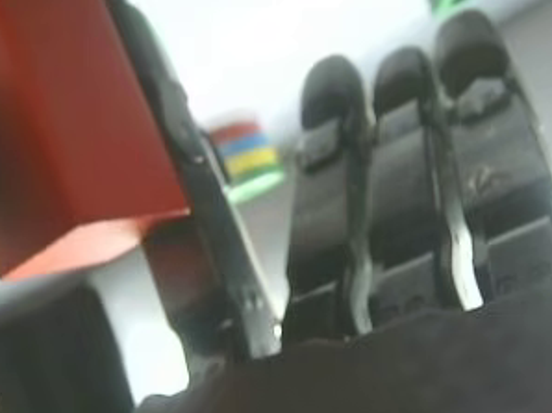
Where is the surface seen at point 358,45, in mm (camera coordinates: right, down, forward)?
(37, -73, 280)

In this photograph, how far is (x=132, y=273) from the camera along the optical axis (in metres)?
0.607

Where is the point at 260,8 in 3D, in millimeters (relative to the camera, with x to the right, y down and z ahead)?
(-5, -63, 200)

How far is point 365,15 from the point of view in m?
0.250

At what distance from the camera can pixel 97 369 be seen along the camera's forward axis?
0.809m

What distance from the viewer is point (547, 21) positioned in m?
0.357

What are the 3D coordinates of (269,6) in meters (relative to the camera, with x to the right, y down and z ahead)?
(-0.002, -0.065, 0.203)

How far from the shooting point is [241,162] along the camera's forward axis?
32.0 cm

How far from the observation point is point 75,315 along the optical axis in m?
0.812

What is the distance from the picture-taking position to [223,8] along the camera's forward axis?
0.189 m

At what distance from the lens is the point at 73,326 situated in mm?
817

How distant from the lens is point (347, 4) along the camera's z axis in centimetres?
23.0
